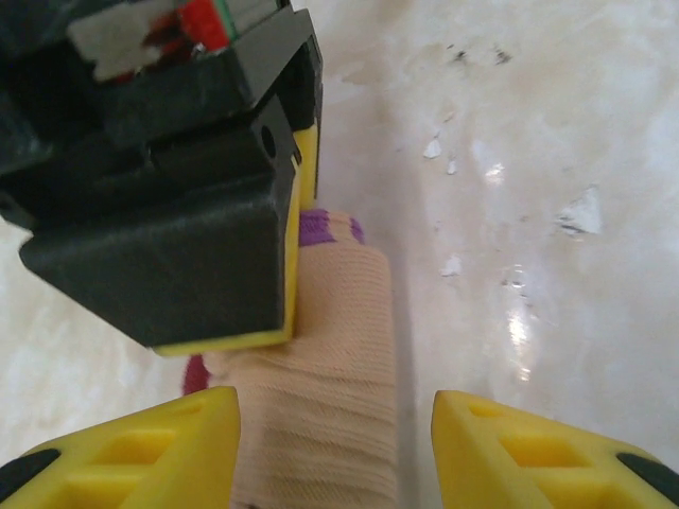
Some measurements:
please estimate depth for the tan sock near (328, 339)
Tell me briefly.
0.114 m from the camera.
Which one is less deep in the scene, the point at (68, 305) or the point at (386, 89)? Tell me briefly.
Should be the point at (386, 89).
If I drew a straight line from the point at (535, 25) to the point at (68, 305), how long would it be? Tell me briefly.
Around 0.269 m, point to point.
